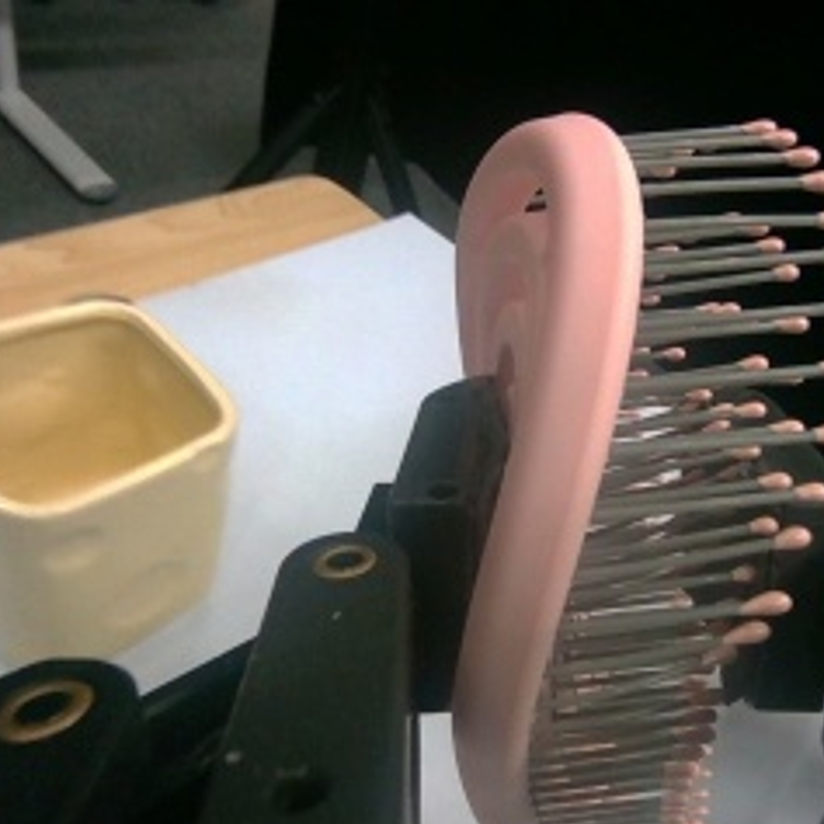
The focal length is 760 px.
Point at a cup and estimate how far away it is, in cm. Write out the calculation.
Location: (64, 415)
Opposite edges: (36, 314), (130, 645)
Size in the image = √((130 − 36)² + (645 − 314)²) = 344 px
Physical size ≈ 12.9 cm
Distance = focal length × physical size / size in the image = 760 × 12.9 / 344 = 28.5 cm
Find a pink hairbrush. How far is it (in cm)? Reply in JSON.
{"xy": [620, 599], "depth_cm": 8.0}
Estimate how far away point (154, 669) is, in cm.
29.9
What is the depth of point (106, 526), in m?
0.233
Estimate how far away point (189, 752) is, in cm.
6.3
